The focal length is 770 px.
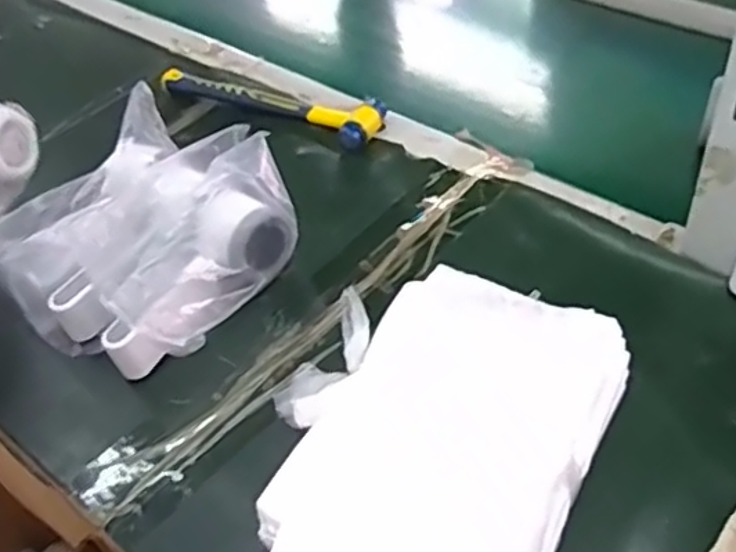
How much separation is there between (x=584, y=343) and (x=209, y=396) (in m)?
0.259

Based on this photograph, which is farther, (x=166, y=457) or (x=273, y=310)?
(x=273, y=310)

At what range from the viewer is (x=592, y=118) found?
2156 mm

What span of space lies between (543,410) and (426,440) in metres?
0.072

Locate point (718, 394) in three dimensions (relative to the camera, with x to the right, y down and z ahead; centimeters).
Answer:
(23.0, 7.9, 49.0)

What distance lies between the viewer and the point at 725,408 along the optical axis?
1.583ft

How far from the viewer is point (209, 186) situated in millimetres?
579

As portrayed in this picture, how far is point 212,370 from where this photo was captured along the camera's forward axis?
0.555m

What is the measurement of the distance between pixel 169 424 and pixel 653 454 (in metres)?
0.322

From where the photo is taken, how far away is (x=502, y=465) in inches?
17.12

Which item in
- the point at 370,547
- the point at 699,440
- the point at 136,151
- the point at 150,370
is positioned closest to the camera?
the point at 370,547

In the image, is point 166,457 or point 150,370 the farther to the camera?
point 150,370

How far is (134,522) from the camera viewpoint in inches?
18.75

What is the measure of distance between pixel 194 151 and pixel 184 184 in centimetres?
3.4

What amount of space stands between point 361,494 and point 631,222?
325 millimetres

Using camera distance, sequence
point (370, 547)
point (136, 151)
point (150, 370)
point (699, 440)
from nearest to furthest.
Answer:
point (370, 547), point (699, 440), point (150, 370), point (136, 151)

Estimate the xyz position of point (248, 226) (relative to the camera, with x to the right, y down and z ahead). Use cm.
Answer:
(-8.8, -3.5, 58.2)

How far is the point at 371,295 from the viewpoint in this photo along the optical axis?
0.580 m

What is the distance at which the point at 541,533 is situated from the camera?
40.5 cm

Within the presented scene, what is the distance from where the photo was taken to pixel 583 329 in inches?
19.08

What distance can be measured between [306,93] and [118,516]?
485mm

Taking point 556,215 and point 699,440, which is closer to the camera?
point 699,440

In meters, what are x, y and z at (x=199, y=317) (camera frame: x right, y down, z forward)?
(-0.118, 0.031, 0.553)
